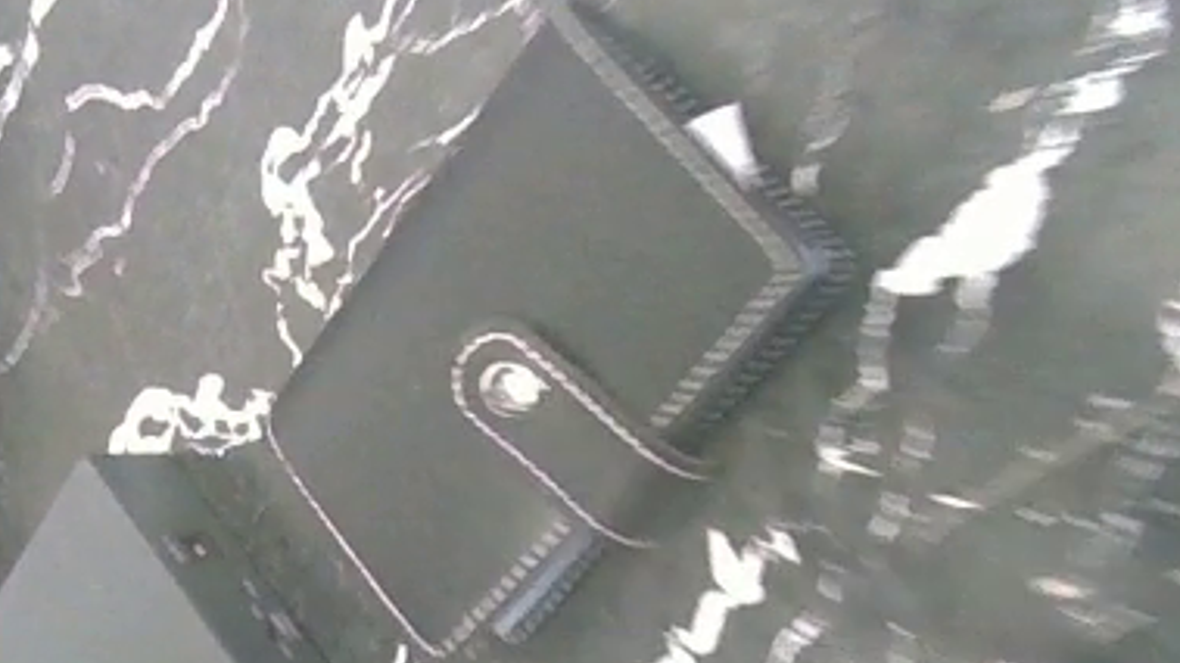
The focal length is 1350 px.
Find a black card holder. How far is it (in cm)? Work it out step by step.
Position in the image: (596, 284)
Edge pixels: (375, 594), (702, 146)
Span in the image = sqrt((702 - 375)^2 + (594 - 146)^2) = 555 px
Actual span: about 10.3 cm
Distance = focal length * actual span / span in the image = 1350 * 10.3 / 555 = 25.1 cm
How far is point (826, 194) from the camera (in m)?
0.234
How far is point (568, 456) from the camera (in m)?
0.236
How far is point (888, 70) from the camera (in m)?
0.227
